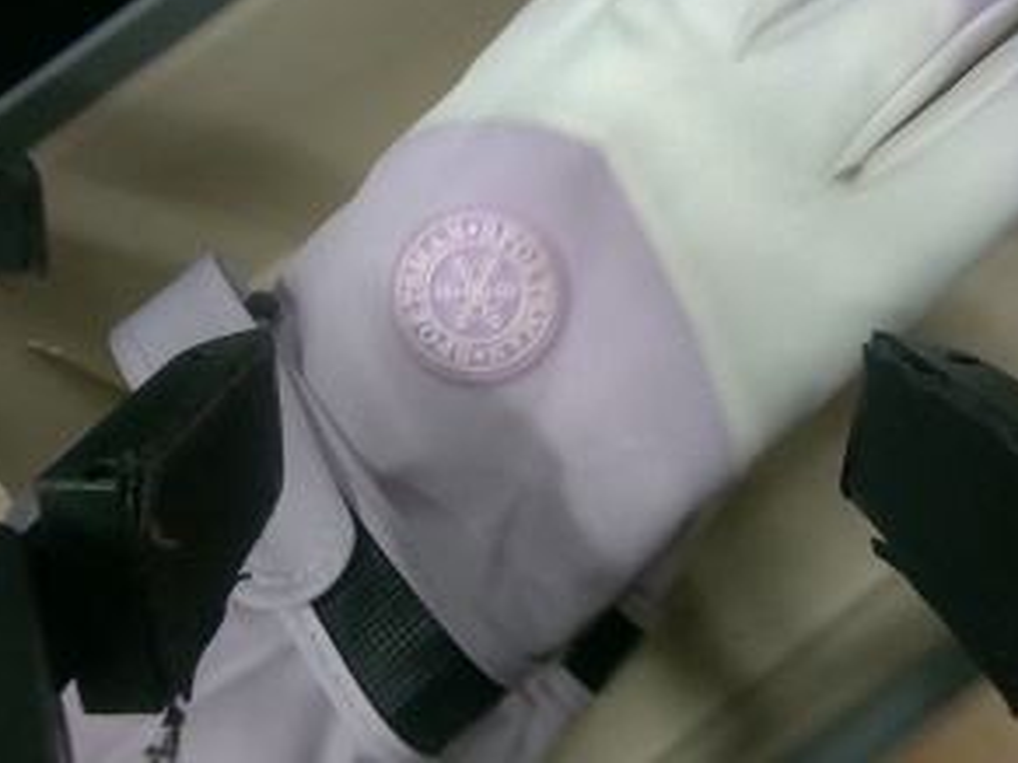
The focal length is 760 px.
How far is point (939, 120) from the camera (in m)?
0.127
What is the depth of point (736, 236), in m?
0.127
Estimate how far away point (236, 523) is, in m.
0.083
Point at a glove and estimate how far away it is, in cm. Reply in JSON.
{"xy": [750, 134], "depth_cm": 13.0}
